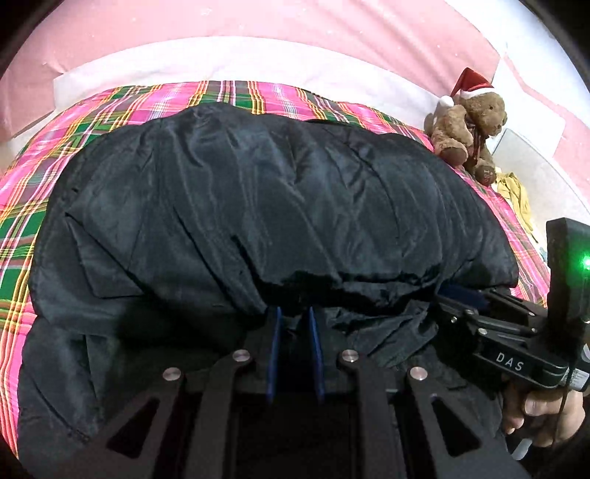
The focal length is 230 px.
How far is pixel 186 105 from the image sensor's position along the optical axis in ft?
1.133

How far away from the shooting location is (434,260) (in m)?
0.150

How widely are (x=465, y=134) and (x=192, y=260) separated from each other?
829mm

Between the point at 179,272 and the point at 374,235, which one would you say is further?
the point at 374,235

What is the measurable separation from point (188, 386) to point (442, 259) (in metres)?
0.188

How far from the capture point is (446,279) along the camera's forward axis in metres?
0.161

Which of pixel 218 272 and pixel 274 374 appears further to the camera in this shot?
pixel 218 272

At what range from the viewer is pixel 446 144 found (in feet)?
1.724

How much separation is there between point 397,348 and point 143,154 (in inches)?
7.80

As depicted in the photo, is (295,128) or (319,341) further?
(295,128)

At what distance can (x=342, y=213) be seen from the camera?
4.90 inches

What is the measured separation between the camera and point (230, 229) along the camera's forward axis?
0.354 ft

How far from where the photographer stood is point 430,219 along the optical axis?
152 millimetres

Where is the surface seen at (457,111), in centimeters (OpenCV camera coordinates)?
(58.2, -49.8, 51.7)

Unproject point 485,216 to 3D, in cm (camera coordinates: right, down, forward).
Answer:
(19.8, -3.7, 16.7)

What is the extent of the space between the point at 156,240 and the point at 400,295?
6.05 inches

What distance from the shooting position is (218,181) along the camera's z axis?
0.110 m

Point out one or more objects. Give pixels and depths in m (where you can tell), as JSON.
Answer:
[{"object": "brown teddy bear", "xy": [464, 122], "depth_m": 0.510}, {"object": "yellow cloth", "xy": [516, 195]}, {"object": "large black jacket", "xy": [277, 199], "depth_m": 0.115}]
